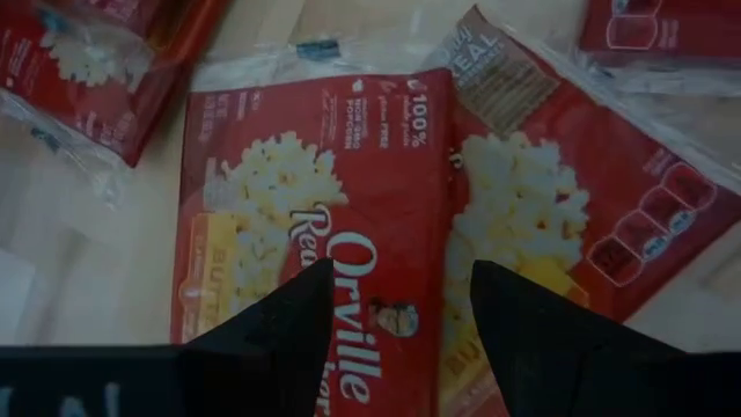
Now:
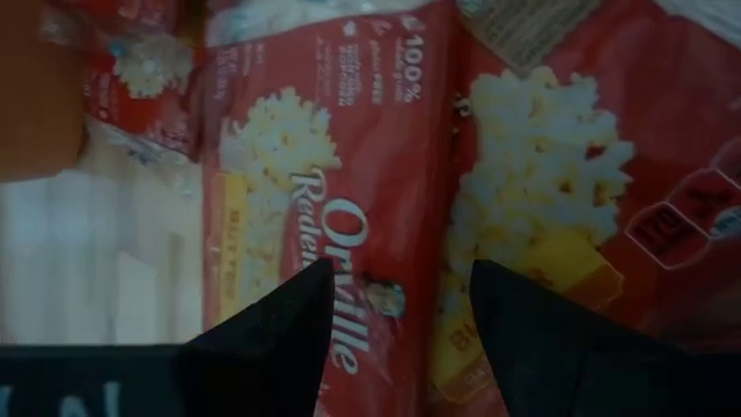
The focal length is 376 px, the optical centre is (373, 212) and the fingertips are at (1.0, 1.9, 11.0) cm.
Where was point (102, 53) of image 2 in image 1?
[30, 18]
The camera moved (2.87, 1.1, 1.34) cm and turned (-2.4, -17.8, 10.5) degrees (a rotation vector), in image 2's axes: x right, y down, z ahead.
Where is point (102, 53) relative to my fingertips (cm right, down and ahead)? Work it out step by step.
Same point in image 1: (30, 18)
Lens distortion: small
With the camera's turn undone = (30, 18) rotated by (2.4, 17.8, -10.5) degrees = (174, 84)
Disparity in x = 174 - 102 = 72 px
Pixels from centre = 174 - 373 = -199 px
Depth = (focal length * move right - pixels from centre * move ahead) / disparity = (376 * 2.87 - (-199) * 1.34) / 72 = (1079.12 - (-266.66)) / 72 = 1345.78 / 72 = 18.7 cm
Right of the camera ≈ -13.7 cm
Down from the camera ≈ -8.1 cm
Offset = (right, down, depth) - fingertips = (-13.7, -8.1, 18.7) - (1.0, 1.9, 11.0) = (-14.7, -10.0, 7.7) cm
Between the fingers? no
